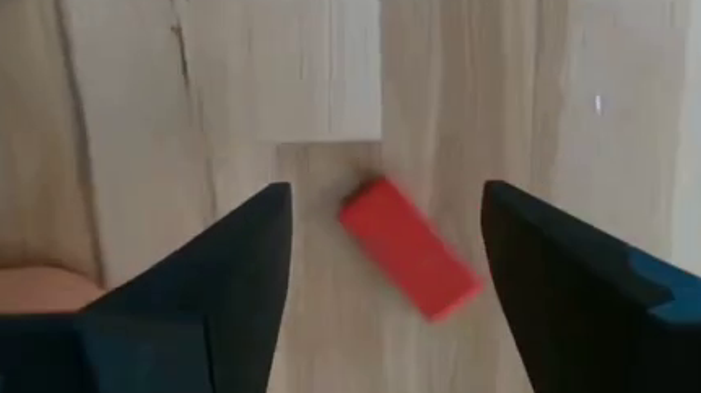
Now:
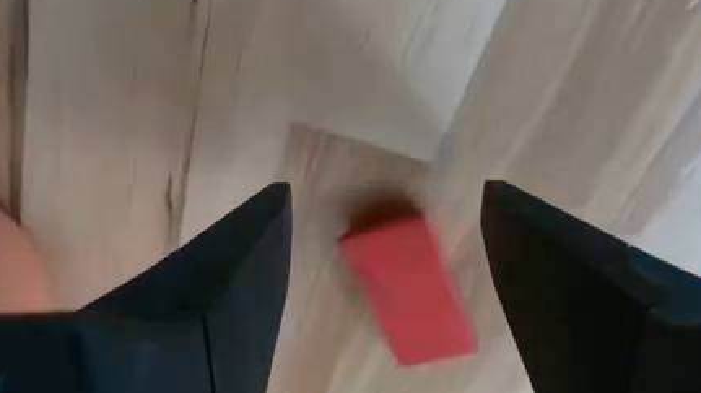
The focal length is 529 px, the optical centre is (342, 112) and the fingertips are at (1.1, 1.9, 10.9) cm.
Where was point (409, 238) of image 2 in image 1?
[386, 198]
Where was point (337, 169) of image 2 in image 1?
[318, 167]
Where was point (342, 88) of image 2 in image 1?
[300, 107]
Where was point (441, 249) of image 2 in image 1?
[414, 201]
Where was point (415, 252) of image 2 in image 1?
[395, 209]
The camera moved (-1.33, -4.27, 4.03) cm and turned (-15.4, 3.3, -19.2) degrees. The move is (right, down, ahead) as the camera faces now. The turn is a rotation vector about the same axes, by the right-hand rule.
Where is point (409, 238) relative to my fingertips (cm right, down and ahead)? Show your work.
Same point in image 1: (386, 198)
Lens distortion: small
With the camera's turn undone = (386, 198) rotated by (15.4, -3.3, 19.2) degrees = (349, 62)
Disparity in y = 62 - 238 = -176 px
Pixels from centre = 62 - 112 = -50 px
Depth = (focal length × move down - pixels from centre × move ahead) / disparity = (529 × (-4.27) - (-50) × 4.03) / (-176) = (-2258.83 - (-201.5)) / (-176) = -2057.33 / (-176) = 11.7 cm
Right of the camera = (x - centre x) × depth / focal length = (409 - 342) × 11.7 / 529 = 1.5 cm
Down from the camera = (y - centre y) × depth / focal length = (238 - 112) × 11.7 / 529 = 2.8 cm
Offset = (right, down, depth) - fingertips = (1.5, 2.8, 11.7) - (1.1, 1.9, 10.9) = (0.4, 0.9, 0.8) cm
Is that point where the fingertips would close? maybe
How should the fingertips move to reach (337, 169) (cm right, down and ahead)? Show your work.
Same point in image 1: (318, 167)
Lens distortion: small
With the camera's turn undone = (318, 167) rotated by (15.4, -3.3, 19.2) degrees = (294, 10)
Disparity in y = 10 - 169 = -159 px
Pixels from centre = 10 - 112 = -102 px
Depth = (focal length × move down - pixels from centre × move ahead) / disparity = (529 × (-4.27) - (-102) × 4.03) / (-159) = (-2258.83 - (-411.06)) / (-159) = -1847.77 / (-159) = 11.6 cm
Right of the camera = (x - centre x) × depth / focal length = (337 - 342) × 11.6 / 529 = -0.1 cm
Down from the camera = (y - centre y) × depth / focal length = (169 - 112) × 11.6 / 529 = 1.2 cm
Offset = (right, down, depth) - fingertips = (-0.1, 1.2, 11.6) - (1.1, 1.9, 10.9) = (-1.2, -0.7, 0.7) cm
Is that point where the fingertips would close? maybe
